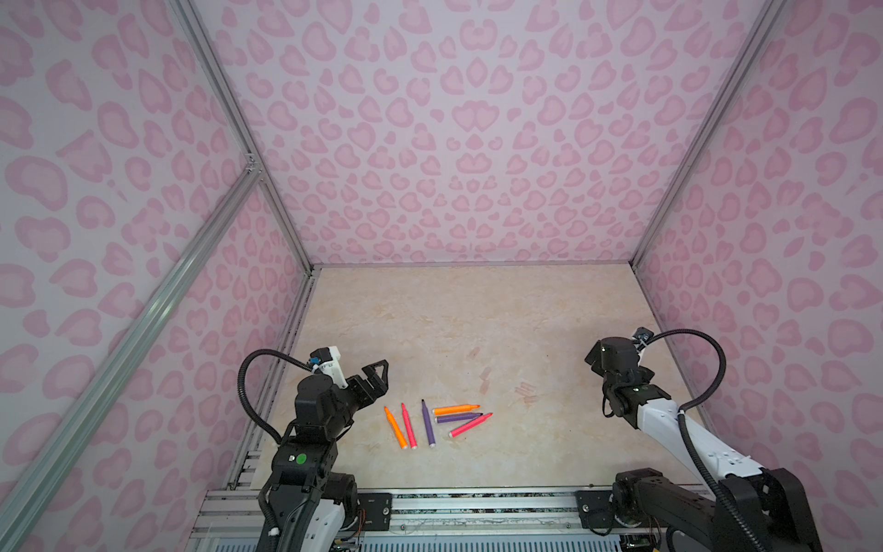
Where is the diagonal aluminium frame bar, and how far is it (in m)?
(123, 362), 0.548 m
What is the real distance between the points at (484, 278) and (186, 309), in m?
0.830
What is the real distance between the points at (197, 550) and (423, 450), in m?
0.498
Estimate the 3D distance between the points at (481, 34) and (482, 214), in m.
0.470
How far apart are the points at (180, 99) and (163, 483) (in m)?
0.772
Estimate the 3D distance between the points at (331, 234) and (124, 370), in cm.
70.0
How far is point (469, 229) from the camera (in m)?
1.156
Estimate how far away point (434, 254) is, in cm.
123.3
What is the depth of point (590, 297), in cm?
113.8
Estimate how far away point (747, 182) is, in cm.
80.4
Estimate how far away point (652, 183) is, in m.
1.028
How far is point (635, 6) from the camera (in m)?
0.725
